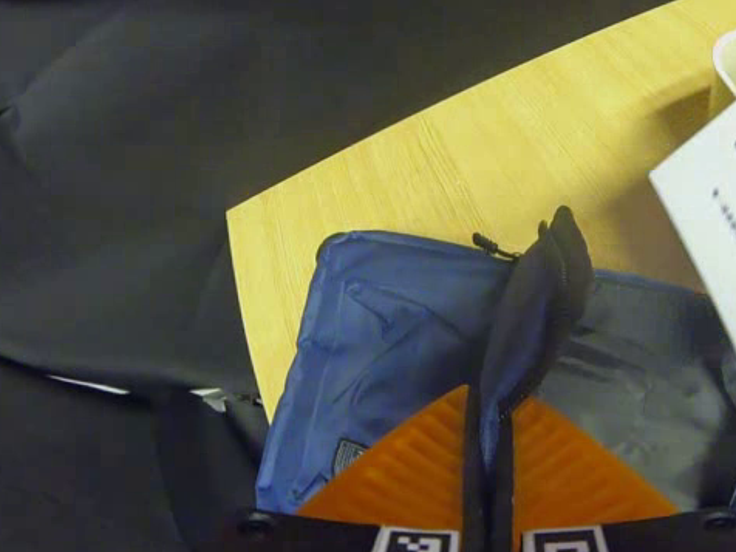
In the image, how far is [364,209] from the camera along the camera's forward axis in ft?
1.894

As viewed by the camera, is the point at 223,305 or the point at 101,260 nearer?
the point at 101,260

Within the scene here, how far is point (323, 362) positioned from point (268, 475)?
0.409 feet

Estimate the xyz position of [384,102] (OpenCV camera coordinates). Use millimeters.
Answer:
(14, -228, 545)

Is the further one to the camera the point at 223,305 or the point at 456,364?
the point at 223,305

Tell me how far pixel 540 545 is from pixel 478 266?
1.167 ft

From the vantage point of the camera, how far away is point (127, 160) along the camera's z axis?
19.86 inches

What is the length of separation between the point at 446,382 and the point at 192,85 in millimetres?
390

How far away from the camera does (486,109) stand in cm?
55.4

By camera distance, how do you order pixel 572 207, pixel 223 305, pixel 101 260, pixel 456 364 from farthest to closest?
pixel 223 305
pixel 101 260
pixel 572 207
pixel 456 364

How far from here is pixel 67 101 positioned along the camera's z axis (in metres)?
0.401

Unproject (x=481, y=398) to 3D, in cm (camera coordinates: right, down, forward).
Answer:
(3.1, 4.0, 13.5)

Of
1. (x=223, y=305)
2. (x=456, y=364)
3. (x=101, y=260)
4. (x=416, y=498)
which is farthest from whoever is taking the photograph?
(x=223, y=305)

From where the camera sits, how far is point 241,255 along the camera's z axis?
629 mm

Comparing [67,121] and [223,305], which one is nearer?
[67,121]

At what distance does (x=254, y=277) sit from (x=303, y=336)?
0.213 meters

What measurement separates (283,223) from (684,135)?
496 mm

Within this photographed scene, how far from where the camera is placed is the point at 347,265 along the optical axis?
42.7 centimetres

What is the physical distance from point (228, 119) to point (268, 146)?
0.076 metres

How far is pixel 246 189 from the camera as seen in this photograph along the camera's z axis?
2.102ft

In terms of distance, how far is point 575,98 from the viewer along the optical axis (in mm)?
508

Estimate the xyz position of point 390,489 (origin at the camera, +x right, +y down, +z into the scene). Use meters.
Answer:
(0.002, 0.052, 0.097)

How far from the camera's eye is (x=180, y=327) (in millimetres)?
712
